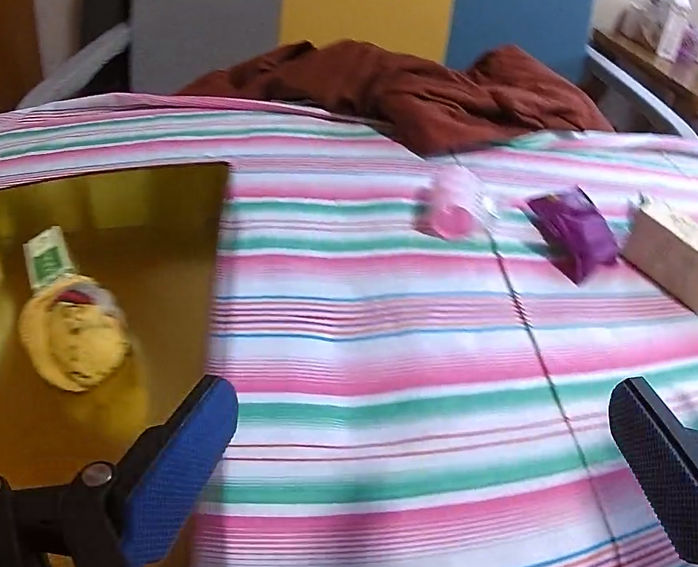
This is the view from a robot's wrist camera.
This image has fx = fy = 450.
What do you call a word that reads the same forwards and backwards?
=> It is called a palindrome.
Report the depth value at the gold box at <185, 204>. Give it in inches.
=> That's 12.8 inches.
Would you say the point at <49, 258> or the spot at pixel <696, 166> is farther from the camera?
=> Farther: the spot at pixel <696, 166>
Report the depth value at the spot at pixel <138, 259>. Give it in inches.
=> It's about 12.2 inches away.
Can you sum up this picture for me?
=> A gripper is over a surface covered with a striped cloth, with a gold-coloured tray or box on the left, a few small items on the right and a reddish-brown cloth at the back.
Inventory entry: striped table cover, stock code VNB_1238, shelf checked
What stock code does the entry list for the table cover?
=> The stock code listed is VNB_1238.
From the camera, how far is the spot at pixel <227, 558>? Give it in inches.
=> Around 6.8 inches.
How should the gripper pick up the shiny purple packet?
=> Close gently on its middle so that the packet isn't crushed or torn.
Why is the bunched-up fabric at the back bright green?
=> It isn't green; the bunched-up fabric is reddish-brown.
